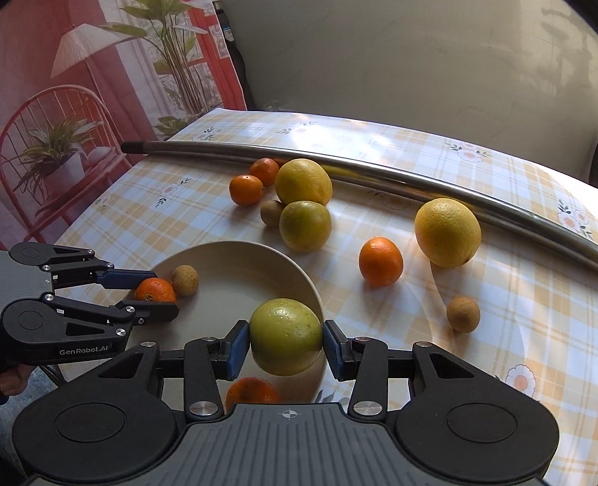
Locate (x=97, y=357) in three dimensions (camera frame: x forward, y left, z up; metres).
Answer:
(0.135, 0.115, -0.059)

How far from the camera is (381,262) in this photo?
0.204m

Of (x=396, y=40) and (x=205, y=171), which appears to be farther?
(x=396, y=40)

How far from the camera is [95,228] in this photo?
1.278 feet

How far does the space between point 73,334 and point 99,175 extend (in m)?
0.829

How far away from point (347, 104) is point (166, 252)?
141.1 centimetres

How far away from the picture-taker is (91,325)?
0.464 ft

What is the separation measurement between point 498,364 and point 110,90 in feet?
3.414

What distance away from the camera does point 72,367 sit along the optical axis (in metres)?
0.230

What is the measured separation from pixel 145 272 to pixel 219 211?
12.8cm

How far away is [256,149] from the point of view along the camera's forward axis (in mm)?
358

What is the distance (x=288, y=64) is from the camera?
130.6 cm

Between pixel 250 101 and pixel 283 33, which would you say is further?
pixel 250 101

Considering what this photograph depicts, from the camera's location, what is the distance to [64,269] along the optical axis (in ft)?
0.567

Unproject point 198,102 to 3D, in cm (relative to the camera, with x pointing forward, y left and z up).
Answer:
(86.4, 31.9, 57.6)

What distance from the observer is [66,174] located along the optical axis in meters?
0.636

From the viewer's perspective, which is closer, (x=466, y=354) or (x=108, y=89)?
(x=466, y=354)
